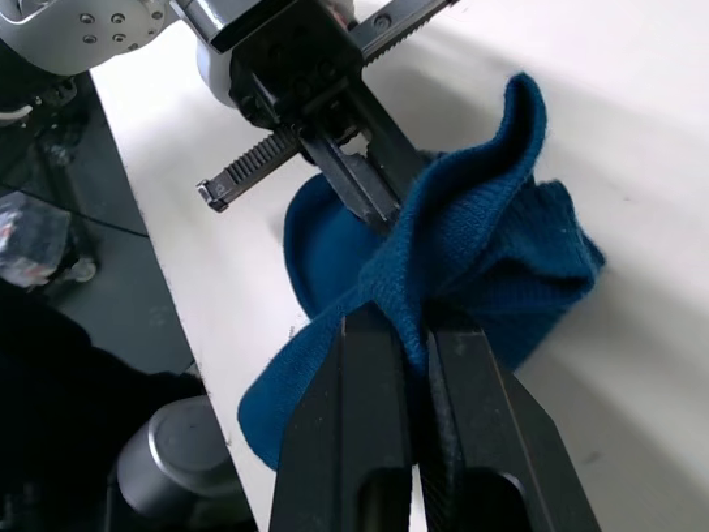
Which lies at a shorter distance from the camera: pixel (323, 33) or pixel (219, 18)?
pixel (219, 18)
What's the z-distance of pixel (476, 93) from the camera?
roughly 24.2 cm
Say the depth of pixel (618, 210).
roughly 18.4 cm
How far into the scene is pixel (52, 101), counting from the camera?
roughly 26.2 cm
